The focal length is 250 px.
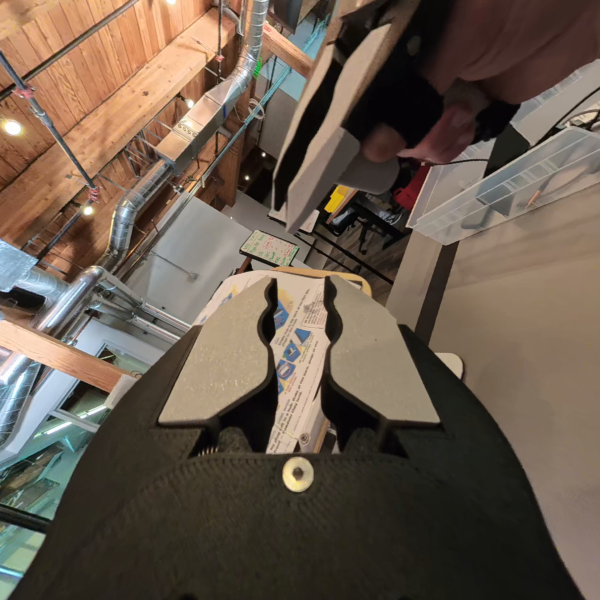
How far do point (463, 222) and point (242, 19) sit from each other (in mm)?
4871

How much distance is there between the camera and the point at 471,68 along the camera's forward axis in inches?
4.95

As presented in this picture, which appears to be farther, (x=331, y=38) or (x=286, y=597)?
(x=331, y=38)

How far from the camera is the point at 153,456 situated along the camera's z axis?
55 mm

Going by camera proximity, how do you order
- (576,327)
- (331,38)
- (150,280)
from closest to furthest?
(331,38), (576,327), (150,280)

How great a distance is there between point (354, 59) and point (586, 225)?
39.1 cm

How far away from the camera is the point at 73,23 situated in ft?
6.972

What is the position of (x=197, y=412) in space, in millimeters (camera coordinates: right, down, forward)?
(-26, 28, 64)

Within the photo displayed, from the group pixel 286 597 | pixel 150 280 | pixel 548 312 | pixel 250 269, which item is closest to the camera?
pixel 286 597

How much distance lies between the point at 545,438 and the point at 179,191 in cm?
417.2

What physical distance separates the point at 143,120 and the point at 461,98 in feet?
12.600

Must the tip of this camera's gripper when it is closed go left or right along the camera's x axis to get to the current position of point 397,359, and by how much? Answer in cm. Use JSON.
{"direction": "right", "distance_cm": 3.0}

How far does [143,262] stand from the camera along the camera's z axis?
4.256 metres

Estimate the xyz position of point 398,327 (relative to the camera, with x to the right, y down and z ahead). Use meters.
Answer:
(0.036, 0.010, 0.091)

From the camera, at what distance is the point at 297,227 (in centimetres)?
15.9

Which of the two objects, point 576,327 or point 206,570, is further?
point 576,327

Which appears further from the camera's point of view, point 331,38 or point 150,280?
point 150,280

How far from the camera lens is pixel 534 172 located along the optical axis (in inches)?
13.75

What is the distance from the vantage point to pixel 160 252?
4.381 metres

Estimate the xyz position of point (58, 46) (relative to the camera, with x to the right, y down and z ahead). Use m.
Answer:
(-2.034, -2.134, 2.121)

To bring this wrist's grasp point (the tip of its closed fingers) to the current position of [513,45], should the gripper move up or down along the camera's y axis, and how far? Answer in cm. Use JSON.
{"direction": "up", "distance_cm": 10.9}

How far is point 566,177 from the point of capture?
0.342m

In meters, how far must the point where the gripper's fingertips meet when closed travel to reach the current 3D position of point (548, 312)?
0.344

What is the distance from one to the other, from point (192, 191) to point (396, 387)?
5436 millimetres

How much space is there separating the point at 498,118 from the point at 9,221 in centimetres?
348.4

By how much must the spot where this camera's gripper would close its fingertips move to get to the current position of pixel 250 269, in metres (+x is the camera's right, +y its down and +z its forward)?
(-0.354, -0.209, 1.652)

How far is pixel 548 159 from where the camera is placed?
1.075ft
